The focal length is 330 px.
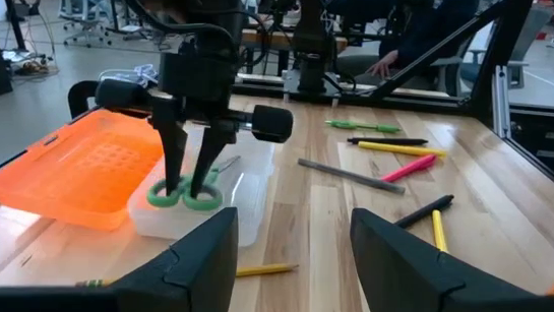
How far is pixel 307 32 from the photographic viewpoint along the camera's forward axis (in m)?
0.662

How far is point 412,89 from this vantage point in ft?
2.640

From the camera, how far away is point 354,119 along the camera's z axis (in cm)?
66.0

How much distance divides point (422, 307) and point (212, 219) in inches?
2.27

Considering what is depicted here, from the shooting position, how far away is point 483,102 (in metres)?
0.705

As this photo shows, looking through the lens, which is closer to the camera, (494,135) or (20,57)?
(494,135)

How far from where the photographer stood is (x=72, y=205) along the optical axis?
341mm

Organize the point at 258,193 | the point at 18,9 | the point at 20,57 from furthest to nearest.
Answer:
the point at 18,9, the point at 20,57, the point at 258,193

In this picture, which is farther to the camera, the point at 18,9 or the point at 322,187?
the point at 18,9

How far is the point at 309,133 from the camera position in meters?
0.583

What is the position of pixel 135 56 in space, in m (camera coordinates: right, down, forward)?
(-1.903, -1.338, 4.422)

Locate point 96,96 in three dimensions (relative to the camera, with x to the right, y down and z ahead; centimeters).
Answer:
(-16.8, -5.6, 30.3)

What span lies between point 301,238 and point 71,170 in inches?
11.38

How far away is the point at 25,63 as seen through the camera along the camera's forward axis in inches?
138.35

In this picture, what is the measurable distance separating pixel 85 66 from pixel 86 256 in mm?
4456

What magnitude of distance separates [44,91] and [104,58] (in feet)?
4.343

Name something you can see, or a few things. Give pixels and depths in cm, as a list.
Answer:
- box [243,189]: 40.3 cm
- orange lid [79,176]: 38.8 cm

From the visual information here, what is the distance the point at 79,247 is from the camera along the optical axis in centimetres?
30.4
